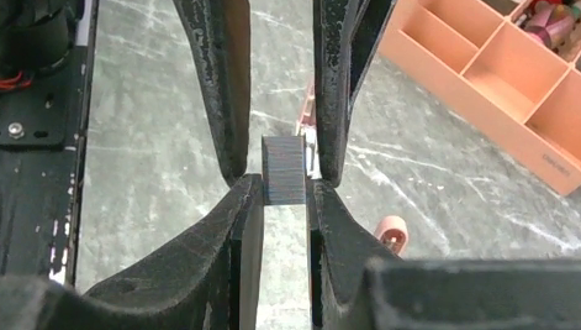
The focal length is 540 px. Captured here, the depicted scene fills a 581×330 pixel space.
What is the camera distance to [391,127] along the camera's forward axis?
0.544 m

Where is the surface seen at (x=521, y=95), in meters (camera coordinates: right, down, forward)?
(0.254, -0.076, 0.576)

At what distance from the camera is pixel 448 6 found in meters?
0.568

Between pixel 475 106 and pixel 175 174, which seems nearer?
pixel 175 174

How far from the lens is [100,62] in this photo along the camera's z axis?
0.502 metres

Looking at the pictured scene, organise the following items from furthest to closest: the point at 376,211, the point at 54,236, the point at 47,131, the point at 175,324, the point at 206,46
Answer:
the point at 376,211
the point at 47,131
the point at 54,236
the point at 206,46
the point at 175,324

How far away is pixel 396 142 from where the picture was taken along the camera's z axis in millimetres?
535

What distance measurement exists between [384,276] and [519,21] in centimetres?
71.9

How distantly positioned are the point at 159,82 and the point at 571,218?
16.95 inches

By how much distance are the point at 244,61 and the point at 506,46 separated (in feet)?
1.545

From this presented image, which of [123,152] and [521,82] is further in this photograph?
[521,82]

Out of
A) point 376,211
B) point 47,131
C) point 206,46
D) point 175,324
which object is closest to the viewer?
point 175,324

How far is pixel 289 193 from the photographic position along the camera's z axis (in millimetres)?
155

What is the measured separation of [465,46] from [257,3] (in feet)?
0.766

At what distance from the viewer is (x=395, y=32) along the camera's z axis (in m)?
0.567

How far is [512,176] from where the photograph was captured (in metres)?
0.548

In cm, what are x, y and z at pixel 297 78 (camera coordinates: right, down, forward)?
(0.8, -9.0, 54.8)

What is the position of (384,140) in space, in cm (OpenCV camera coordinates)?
(9.4, -2.5, 53.3)

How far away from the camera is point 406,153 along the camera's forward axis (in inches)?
20.86

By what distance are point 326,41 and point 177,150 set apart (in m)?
0.355

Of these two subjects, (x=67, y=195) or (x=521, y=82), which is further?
(x=521, y=82)

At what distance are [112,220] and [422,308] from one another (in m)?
0.420

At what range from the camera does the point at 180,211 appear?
443mm
